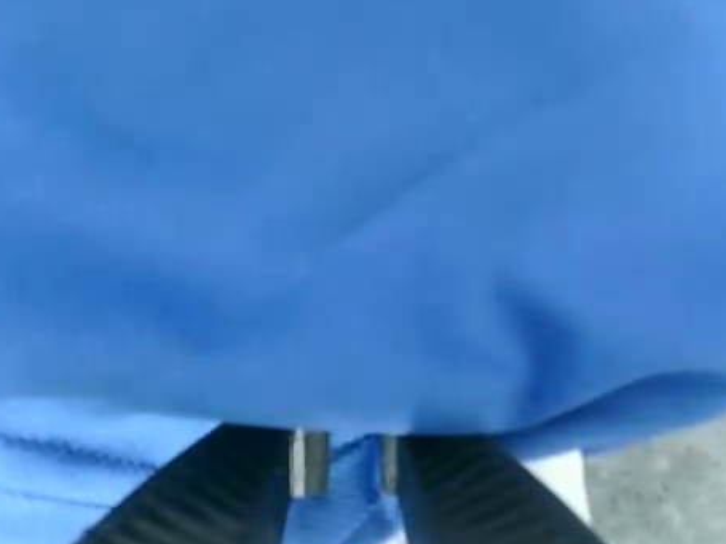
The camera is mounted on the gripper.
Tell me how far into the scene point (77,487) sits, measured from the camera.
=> About 12.1 cm from the camera.
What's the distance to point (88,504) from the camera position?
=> That's 12.2 cm.
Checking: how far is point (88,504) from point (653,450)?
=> They're about 9.9 cm apart.
